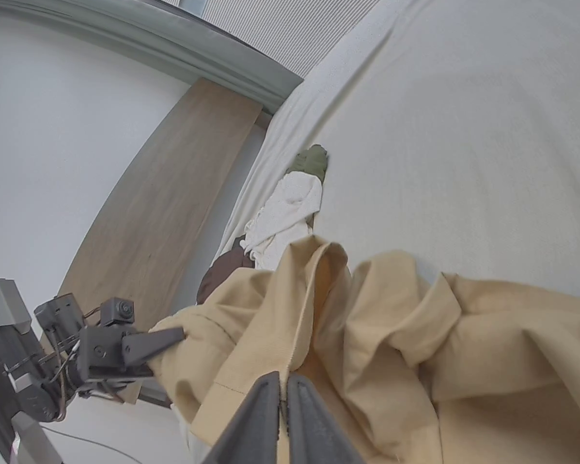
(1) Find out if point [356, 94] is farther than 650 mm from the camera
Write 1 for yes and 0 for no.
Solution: 0
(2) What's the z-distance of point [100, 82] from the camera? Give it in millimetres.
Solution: Approximately 983 mm.
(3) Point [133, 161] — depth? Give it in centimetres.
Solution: Depth: 91.4 cm.
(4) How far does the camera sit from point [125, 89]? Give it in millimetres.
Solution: Close to 1049 mm.
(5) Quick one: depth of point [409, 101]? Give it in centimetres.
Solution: About 29.4 cm.
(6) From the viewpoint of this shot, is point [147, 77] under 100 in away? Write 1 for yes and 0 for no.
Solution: 1
